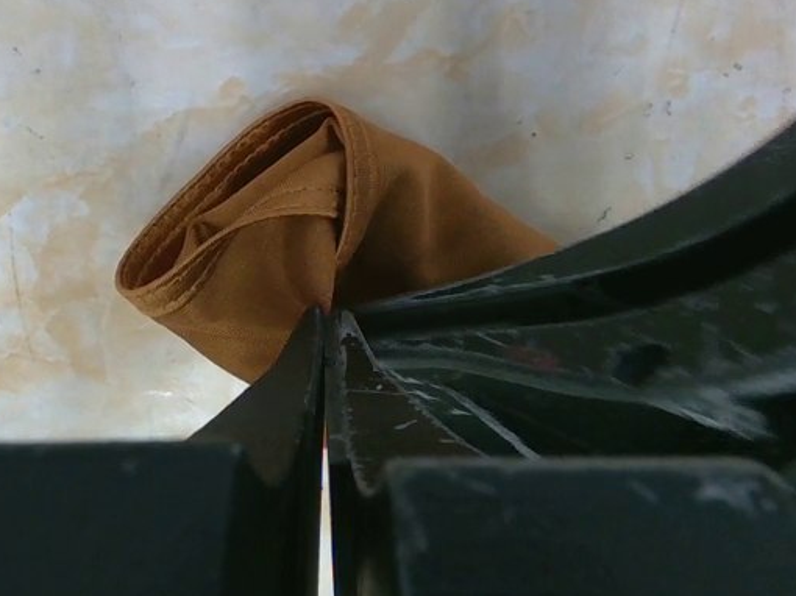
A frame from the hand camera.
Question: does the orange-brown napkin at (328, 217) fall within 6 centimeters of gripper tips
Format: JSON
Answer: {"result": true}

